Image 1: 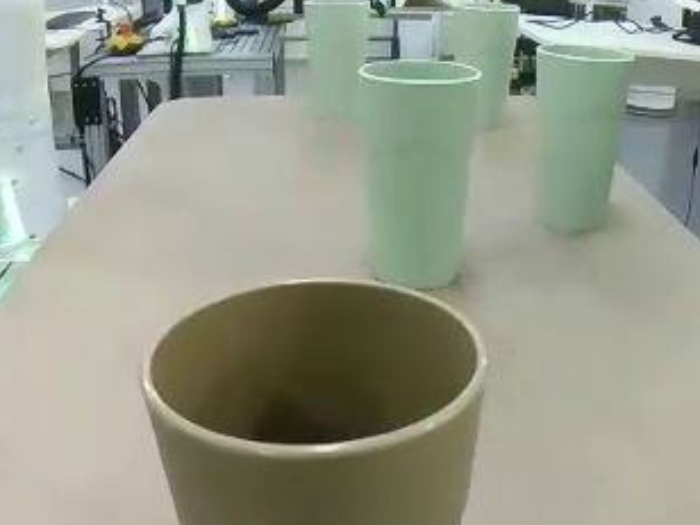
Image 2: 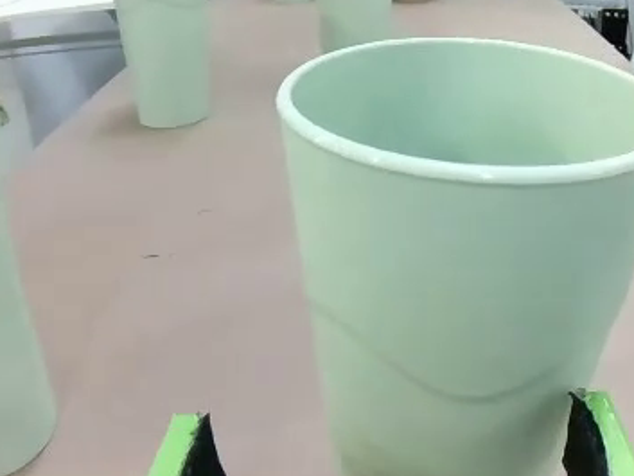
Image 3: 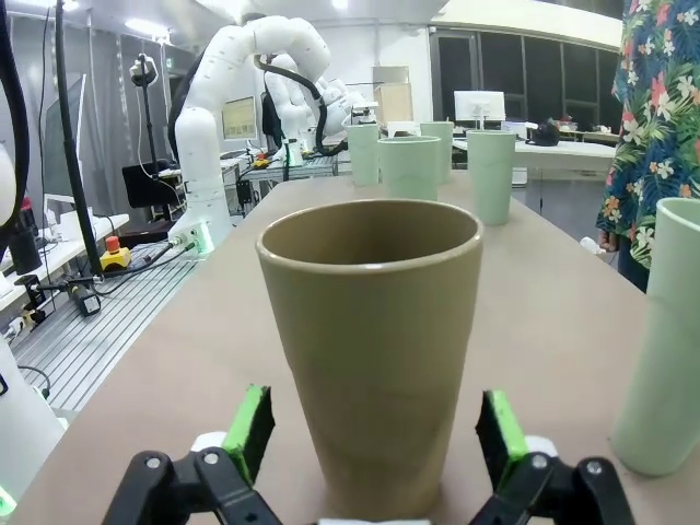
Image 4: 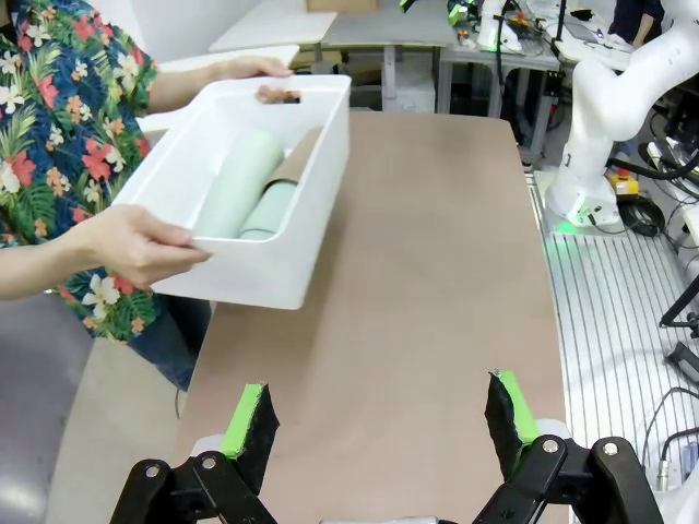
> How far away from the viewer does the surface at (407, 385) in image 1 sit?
24.0 cm
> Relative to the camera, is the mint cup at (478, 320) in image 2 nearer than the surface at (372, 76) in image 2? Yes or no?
yes
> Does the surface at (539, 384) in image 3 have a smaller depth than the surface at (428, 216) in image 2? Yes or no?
no
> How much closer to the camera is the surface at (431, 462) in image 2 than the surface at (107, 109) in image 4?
38.4 cm
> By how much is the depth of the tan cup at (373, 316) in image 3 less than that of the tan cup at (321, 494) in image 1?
5.1 cm
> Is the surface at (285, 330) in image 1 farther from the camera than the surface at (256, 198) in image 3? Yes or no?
no
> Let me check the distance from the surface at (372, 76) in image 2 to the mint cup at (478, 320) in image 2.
8.3 cm
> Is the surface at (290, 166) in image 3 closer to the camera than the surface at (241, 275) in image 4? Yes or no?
no
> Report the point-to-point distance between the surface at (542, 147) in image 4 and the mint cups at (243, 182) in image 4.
223.9 cm
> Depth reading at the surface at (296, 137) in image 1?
102.6 cm
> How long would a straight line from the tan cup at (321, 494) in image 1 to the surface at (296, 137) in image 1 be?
88.0 cm
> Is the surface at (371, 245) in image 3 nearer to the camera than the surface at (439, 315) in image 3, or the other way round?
the surface at (439, 315) in image 3
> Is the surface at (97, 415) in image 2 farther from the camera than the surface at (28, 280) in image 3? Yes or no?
no
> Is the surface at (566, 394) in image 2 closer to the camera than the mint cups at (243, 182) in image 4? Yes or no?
yes
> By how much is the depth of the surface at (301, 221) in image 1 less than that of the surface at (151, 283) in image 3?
15.1 cm
